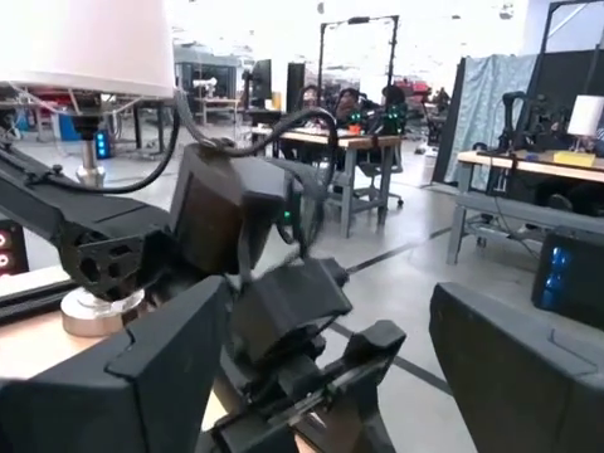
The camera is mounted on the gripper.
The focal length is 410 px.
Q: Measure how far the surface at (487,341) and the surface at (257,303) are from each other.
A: around 0.15 metres
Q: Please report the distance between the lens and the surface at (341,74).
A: around 4.44 metres
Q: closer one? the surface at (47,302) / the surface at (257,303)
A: the surface at (257,303)
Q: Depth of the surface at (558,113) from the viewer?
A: around 2.88 metres
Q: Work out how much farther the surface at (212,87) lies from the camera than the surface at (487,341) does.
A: around 5.38 metres
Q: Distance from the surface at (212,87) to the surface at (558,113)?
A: around 4.10 metres
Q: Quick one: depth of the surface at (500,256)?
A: around 3.30 metres
